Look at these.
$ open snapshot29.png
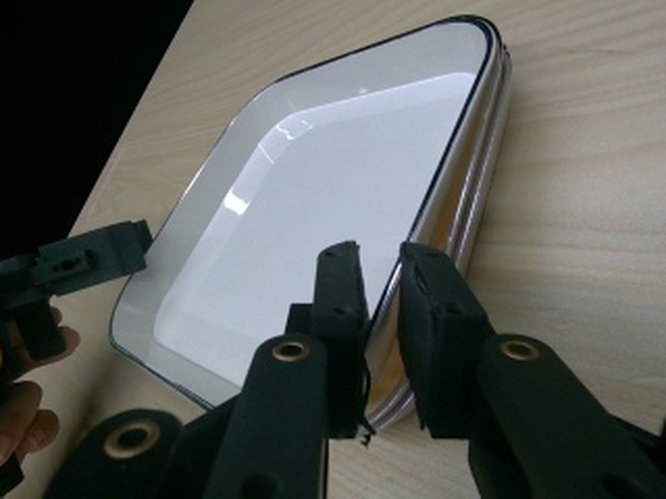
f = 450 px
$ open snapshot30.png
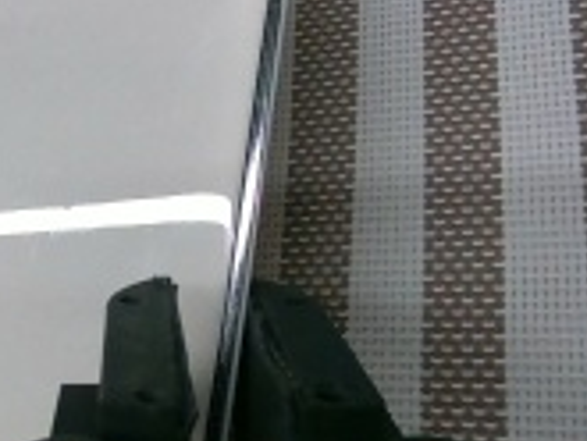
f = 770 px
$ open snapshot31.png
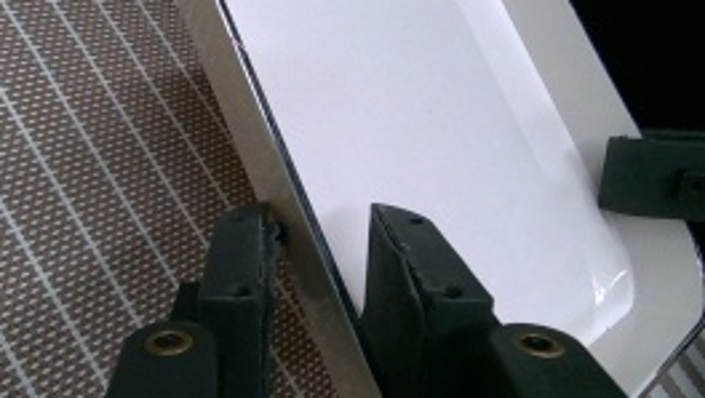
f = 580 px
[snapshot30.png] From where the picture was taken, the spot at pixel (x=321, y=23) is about 0.16 meters away.
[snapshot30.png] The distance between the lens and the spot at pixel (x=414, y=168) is 0.14 meters.
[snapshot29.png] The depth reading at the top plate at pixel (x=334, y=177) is 0.20 meters.
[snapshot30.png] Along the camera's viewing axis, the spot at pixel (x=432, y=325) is 0.13 meters out.
